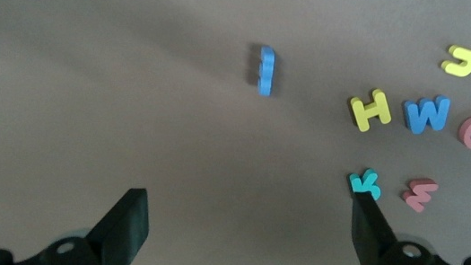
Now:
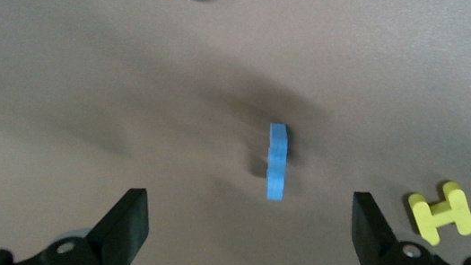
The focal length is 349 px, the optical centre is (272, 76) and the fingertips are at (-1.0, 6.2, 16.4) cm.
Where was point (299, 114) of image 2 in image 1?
[281, 41]
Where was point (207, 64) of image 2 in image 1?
[221, 6]
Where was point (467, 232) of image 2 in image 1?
[386, 121]
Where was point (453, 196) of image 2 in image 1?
[378, 97]
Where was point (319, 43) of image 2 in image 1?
out of view
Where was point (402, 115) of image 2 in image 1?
[347, 43]
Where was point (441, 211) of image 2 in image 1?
[370, 107]
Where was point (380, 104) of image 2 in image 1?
[334, 36]
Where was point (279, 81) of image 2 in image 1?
[268, 18]
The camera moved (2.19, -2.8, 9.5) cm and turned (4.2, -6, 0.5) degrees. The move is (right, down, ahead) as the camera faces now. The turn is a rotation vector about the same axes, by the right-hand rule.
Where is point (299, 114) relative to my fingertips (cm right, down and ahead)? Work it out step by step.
Same point in image 1: (281, 41)
Lens distortion: small
With the camera's turn undone = (281, 41) rotated by (-4.2, 6, -0.5) degrees = (317, 66)
Shift in y = 66 - 114 = -48 px
Pixels from centre = 66 - 76 = -10 px
Depth = (focal length × move down - pixels from centre × move ahead) / shift = (349 × (-2.8) - (-10) × 9.5) / (-48) = (-977.2 - (-95)) / (-48) = -882.2 / (-48) = 18.4 cm
Right of the camera = (x - centre x) × depth / focal length = (299 - 272) × 18.4 / 349 = 1.4 cm
Down from the camera = (y - centre y) × depth / focal length = (114 - 76) × 18.4 / 349 = 2.0 cm
Offset = (right, down, depth) - fingertips = (1.4, 2.0, 18.4) - (-1.0, 6.2, 16.4) = (2.4, -4.2, 2.0) cm
Would closing now pinch that exact spot? no
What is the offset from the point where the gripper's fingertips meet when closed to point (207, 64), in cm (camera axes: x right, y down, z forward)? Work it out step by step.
Same point in image 1: (221, 6)
Lens distortion: small
With the camera's turn undone = (221, 6) rotated by (-4.2, 6, -0.5) degrees = (258, 33)
Shift in x = 258 - 207 = 51 px
Pixels from centre = 258 - 272 = -14 px
Depth = (focal length × move right - pixels from centre × move ahead) / shift = (349 × 2.19 - (-14) × 9.5) / 51 = (764.31 - (-133)) / 51 = 897.31 / 51 = 17.6 cm
Right of the camera = (x - centre x) × depth / focal length = (207 - 272) × 17.6 / 349 = -3.3 cm
Down from the camera = (y - centre y) × depth / focal length = (64 - 76) × 17.6 / 349 = -0.6 cm
Offset = (right, down, depth) - fingertips = (-3.3, -0.6, 17.6) - (-1.0, 6.2, 16.4) = (-2.3, -6.8, 1.2) cm
Would closing now pinch that exact spot? no
